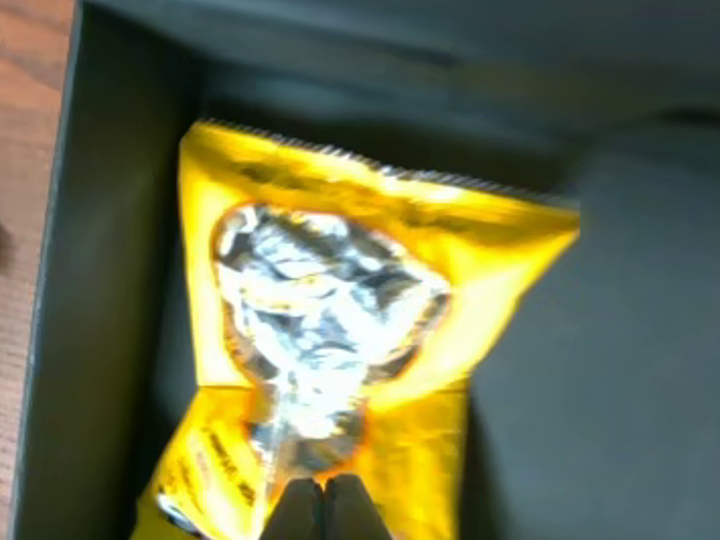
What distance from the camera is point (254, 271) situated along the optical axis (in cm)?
16.7

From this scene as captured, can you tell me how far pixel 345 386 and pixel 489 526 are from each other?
3.39 inches

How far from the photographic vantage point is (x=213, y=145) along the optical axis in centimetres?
17.6

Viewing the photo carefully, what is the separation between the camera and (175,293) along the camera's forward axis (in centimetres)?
20.5

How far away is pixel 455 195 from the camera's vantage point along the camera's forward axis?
0.170 meters

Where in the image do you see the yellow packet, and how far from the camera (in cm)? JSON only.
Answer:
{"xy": [362, 309], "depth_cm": 16.5}

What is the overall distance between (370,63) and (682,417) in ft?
0.479

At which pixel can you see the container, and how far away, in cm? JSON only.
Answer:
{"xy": [686, 370], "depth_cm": 20.4}

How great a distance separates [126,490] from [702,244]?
0.636 ft

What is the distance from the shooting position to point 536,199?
7.78 inches

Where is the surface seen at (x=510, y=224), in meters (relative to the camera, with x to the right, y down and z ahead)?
(0.037, -0.011, 0.168)

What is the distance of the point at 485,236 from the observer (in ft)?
0.541

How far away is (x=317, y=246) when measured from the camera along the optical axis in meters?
0.164

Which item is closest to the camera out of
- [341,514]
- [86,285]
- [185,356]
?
[341,514]

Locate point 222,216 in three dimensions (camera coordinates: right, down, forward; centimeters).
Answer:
(-3.6, -1.4, 16.8)

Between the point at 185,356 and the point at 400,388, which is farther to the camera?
the point at 185,356

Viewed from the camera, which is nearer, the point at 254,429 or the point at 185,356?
the point at 254,429

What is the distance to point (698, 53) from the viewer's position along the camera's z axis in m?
0.122

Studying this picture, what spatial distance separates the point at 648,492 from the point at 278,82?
6.75 inches
